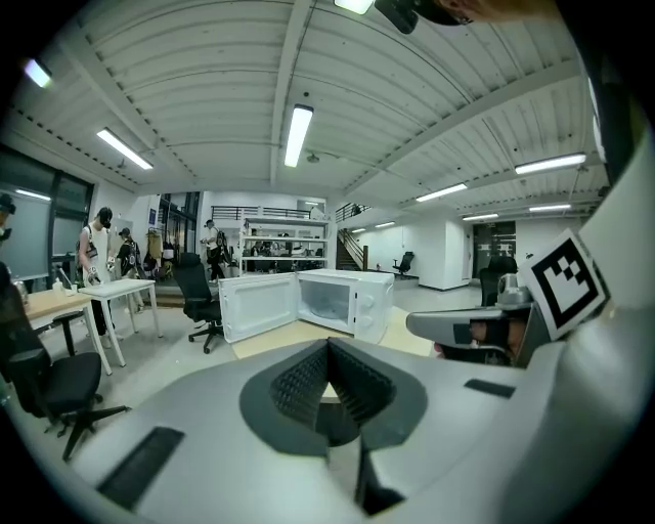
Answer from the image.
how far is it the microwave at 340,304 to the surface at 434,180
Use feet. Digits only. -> 12.9
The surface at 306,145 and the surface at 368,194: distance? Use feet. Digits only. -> 8.6
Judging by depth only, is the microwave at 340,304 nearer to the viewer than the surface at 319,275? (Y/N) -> N
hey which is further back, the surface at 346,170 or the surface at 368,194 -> surface at 368,194
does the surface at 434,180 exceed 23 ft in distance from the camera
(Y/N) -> N
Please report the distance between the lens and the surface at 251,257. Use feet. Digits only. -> 9.8
